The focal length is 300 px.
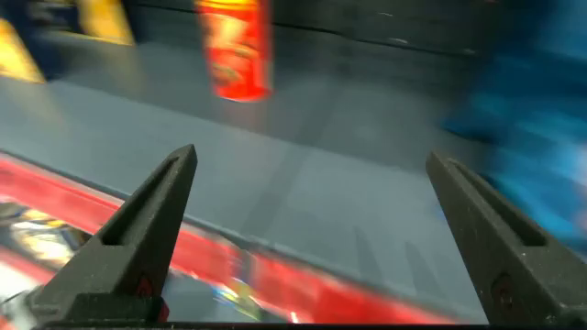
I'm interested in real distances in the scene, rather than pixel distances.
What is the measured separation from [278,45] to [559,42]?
0.338m

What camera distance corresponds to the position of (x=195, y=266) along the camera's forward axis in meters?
0.263

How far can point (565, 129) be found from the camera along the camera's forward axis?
0.191 m

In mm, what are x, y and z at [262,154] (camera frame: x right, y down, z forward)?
(-30, -12, 315)

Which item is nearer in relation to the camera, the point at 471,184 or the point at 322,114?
the point at 471,184

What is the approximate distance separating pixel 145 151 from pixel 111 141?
51 millimetres

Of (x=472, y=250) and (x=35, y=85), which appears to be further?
(x=35, y=85)

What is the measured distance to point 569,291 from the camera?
0.064 metres

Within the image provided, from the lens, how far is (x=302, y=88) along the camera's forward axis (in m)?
0.416

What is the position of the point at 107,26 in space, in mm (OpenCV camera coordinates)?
(-311, -237, 502)

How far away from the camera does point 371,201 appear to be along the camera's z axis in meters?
0.267

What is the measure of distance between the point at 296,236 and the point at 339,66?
0.947ft

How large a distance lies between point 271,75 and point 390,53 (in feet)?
0.556

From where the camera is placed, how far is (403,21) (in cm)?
38.0

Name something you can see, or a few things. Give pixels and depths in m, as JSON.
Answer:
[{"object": "shelf", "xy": [320, 206], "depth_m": 0.263}]

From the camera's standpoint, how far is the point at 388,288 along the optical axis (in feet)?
0.697

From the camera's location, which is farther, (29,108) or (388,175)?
(29,108)

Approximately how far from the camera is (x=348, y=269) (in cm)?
22.1
